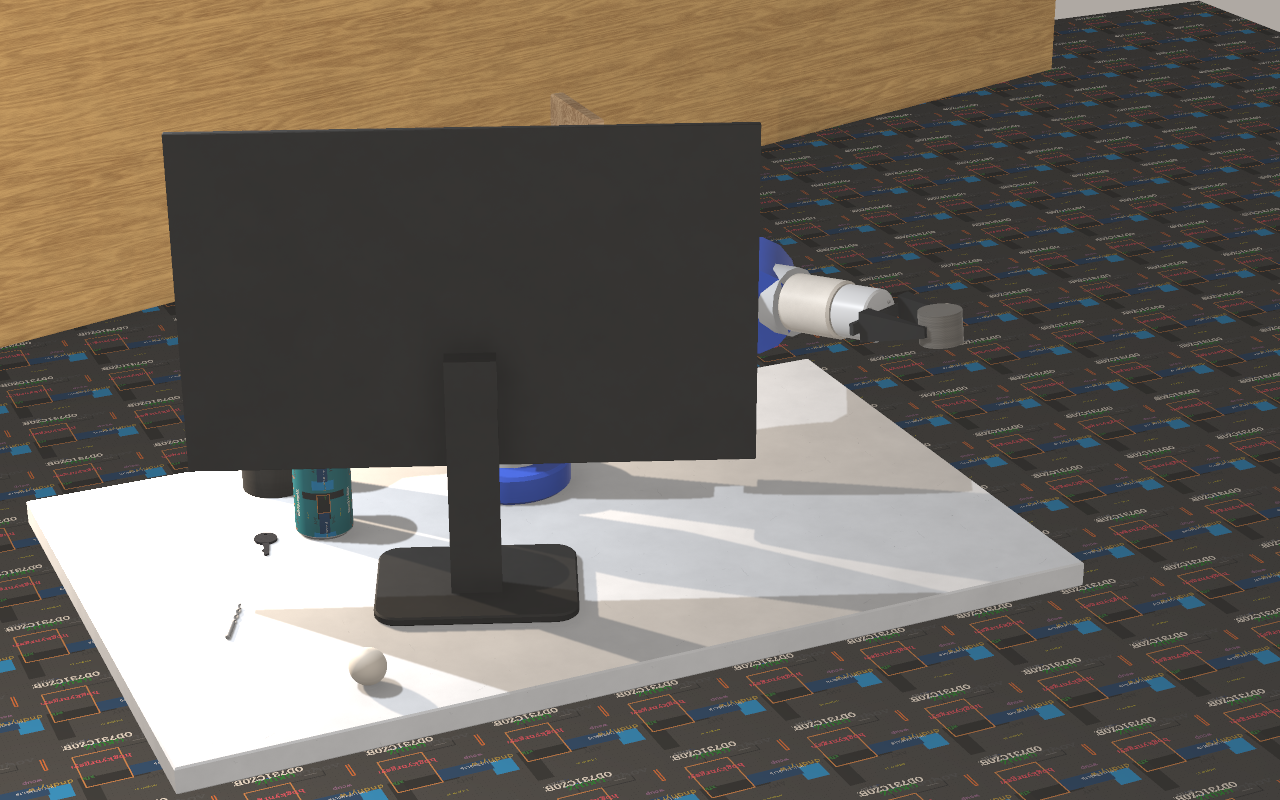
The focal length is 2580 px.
The key located at (265, 541) appears at a camera distance of 2.92 m.
The spot at pixel (525, 557) is at a depth of 2.87 m.
The ball located at (367, 666) and the monitor located at (467, 319) are 0.38 m apart.
The ball located at (367, 666) has a depth from the camera of 2.61 m.
